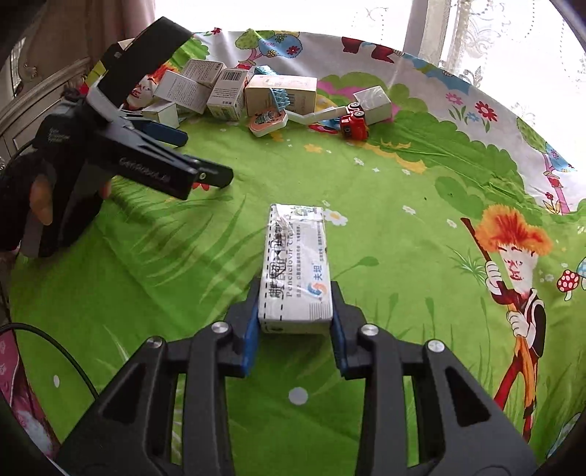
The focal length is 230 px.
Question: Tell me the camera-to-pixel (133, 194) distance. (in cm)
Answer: 17.1 cm

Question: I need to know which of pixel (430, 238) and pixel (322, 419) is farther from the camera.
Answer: pixel (430, 238)

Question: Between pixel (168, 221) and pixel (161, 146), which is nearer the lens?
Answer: pixel (161, 146)

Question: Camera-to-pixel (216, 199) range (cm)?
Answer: 17.5 cm

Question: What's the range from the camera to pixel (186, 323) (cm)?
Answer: 10.8 cm

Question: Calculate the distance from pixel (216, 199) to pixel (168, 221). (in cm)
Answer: 4.4 cm

